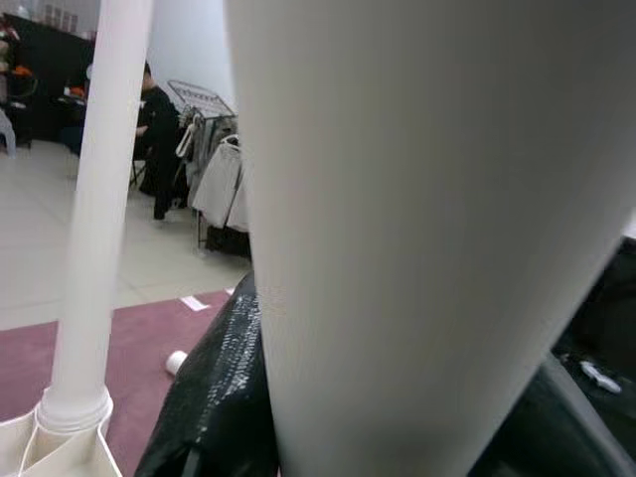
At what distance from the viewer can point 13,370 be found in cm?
43.8

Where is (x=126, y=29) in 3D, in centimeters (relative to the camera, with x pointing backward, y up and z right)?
(-30.1, 16.0, -15.0)

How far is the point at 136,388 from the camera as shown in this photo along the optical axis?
0.460 metres

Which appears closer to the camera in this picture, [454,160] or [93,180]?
[454,160]

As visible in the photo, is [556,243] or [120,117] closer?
[556,243]

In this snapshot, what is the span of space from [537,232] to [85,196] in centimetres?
36.0

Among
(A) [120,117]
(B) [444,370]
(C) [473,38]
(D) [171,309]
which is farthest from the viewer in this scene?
(D) [171,309]

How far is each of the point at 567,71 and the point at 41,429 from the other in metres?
0.457

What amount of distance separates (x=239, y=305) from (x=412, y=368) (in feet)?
0.104

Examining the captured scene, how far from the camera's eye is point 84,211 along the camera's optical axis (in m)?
0.333

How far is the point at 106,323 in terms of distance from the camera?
1.235 ft

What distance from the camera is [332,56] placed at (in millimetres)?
38

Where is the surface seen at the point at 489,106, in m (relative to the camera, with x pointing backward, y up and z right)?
(-0.037, 0.012, 0.015)

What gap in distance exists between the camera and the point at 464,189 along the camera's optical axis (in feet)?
0.131

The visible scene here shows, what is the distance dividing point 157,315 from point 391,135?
647 millimetres

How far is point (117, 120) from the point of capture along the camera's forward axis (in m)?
0.309

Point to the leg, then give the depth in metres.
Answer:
(417, 220), 0.042 metres

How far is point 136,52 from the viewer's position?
30.9 cm
